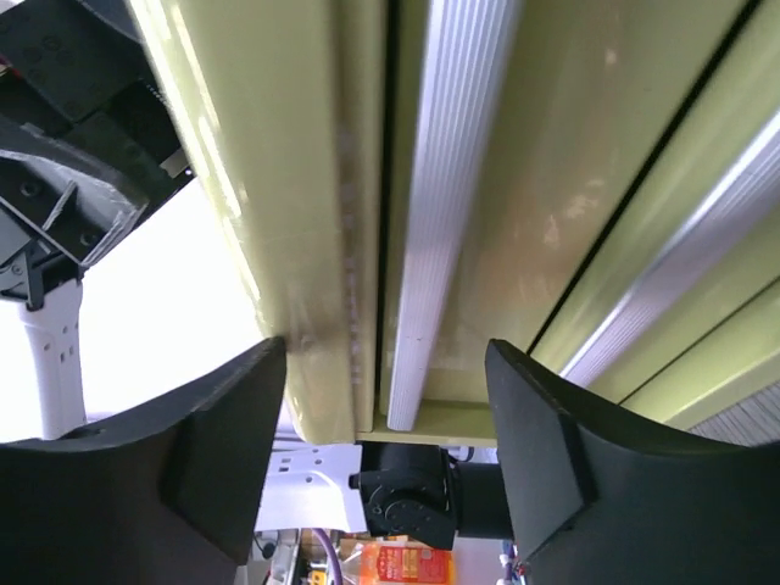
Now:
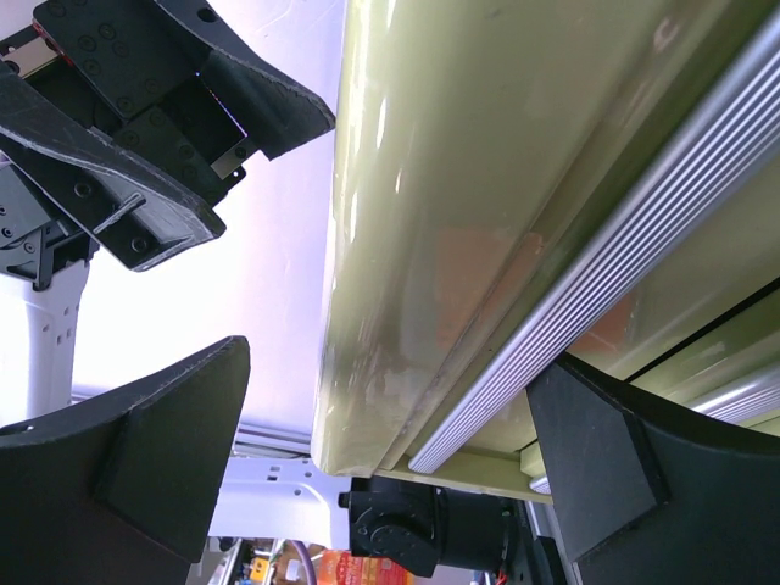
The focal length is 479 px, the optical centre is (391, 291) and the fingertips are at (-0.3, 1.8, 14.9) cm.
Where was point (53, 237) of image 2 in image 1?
[38, 258]
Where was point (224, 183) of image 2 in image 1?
[175, 181]
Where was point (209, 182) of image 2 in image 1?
[158, 179]
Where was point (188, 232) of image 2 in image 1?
[116, 210]
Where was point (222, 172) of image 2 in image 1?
[172, 171]
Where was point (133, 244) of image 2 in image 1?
[82, 238]
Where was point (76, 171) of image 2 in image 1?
[19, 169]
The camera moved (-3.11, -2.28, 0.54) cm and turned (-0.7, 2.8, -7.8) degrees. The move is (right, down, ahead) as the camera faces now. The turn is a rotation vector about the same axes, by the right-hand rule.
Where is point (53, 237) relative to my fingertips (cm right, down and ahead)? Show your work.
Same point in image 1: (38, 258)
Lens distortion: small
Corrected for the turn = (38, 258) rotated by (0.7, -2.8, 7.8) degrees = (9, 200)
Parallax in x = 9 - 53 = -44 px
Pixels from centre = 9 - 391 = -382 px
Depth = (focal length * move right - pixels from centre * move ahead) / parallax = (479 * (-3.11) - (-382) * 0.54) / (-44) = (-1489.69 - (-206.28)) / (-44) = -1283.41 / (-44) = 29.2 cm
Right of the camera ≈ -21.0 cm
Down from the camera ≈ -3.4 cm
From the fingertips = (right, down, depth) - fingertips = (-21.0, -3.4, 29.2) - (-0.3, 1.8, 14.9) = (-20.7, -5.2, 14.3) cm
Between the fingers? no
